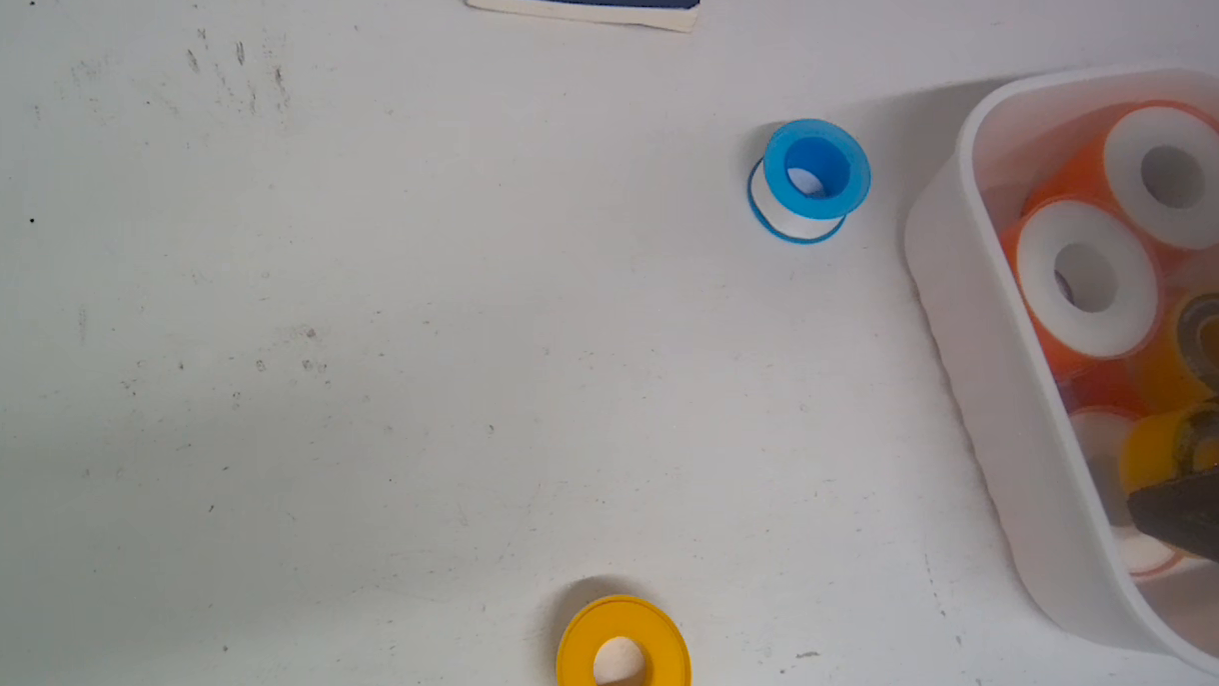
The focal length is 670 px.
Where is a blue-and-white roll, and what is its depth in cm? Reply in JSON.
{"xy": [809, 182], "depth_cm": 35.7}
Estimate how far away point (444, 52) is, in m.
0.369
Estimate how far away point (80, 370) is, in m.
0.316
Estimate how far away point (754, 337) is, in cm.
33.5
